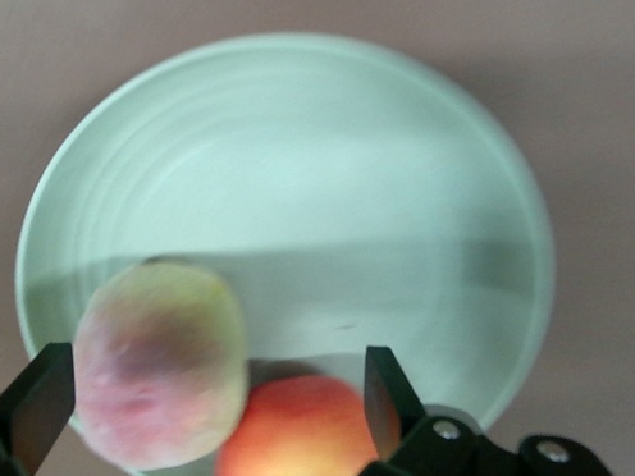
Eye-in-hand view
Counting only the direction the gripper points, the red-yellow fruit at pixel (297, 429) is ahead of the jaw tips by 3.0 centimeters.
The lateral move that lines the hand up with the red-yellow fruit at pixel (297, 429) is 2.8 centimeters right.
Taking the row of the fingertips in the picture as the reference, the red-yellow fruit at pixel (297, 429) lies below it.
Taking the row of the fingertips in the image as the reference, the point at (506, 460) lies below it.
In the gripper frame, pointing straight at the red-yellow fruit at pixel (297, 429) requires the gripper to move down.
